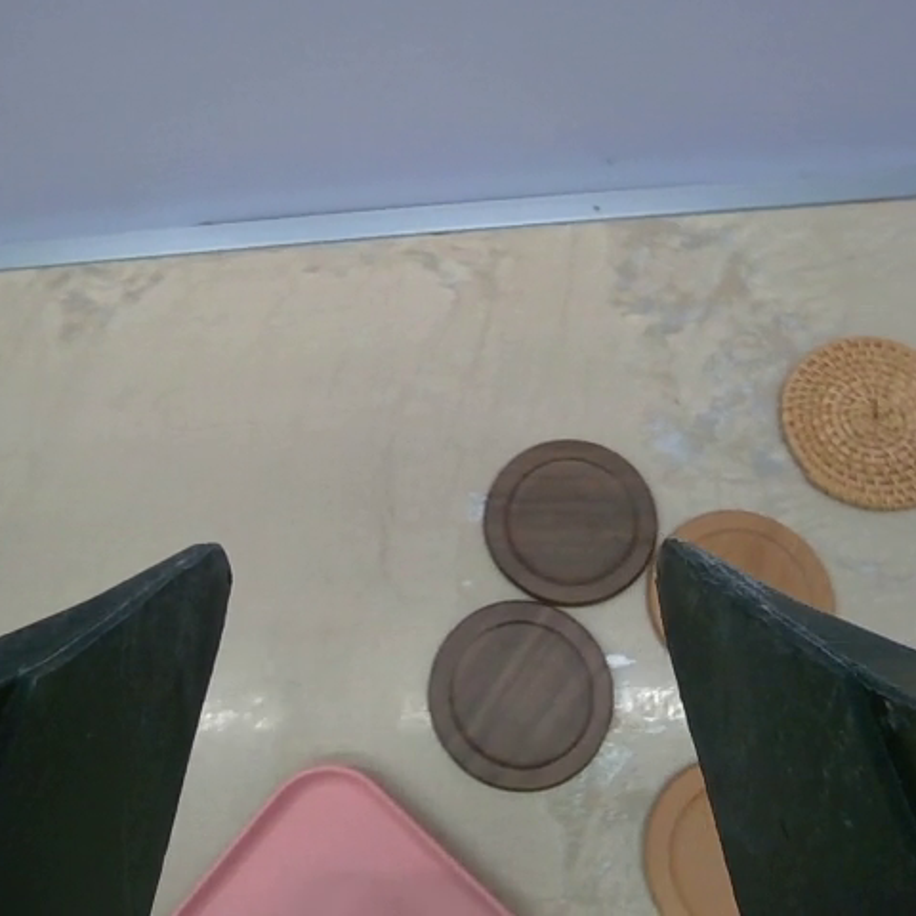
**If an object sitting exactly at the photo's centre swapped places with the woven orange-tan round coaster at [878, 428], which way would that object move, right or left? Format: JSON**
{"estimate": "right"}

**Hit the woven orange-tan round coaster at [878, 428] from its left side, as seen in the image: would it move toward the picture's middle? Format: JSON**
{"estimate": "no"}

